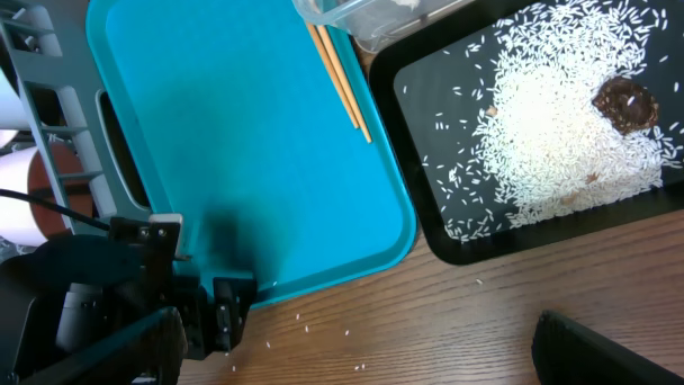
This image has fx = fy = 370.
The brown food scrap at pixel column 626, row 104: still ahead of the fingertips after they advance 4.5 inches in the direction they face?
Yes.

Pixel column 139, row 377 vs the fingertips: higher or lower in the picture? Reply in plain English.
Pixel column 139, row 377 is lower in the picture.

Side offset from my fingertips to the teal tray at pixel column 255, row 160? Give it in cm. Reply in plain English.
The lateral move that lines the hand up with the teal tray at pixel column 255, row 160 is 11.1 centimeters to the left.

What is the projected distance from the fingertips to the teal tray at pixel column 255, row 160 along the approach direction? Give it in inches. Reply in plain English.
Measured along the approach axis, the fingertips are short of the teal tray at pixel column 255, row 160 by 11.9 inches.

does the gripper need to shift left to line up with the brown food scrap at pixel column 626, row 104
No.

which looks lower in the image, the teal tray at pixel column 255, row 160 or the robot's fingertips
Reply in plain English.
In the image, the robot's fingertips appear lower than the teal tray at pixel column 255, row 160.

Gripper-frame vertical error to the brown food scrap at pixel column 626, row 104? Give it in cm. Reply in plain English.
The up/down move of the end effector in its own frame that lines it up with the brown food scrap at pixel column 626, row 104 is 2.3 centimeters up.

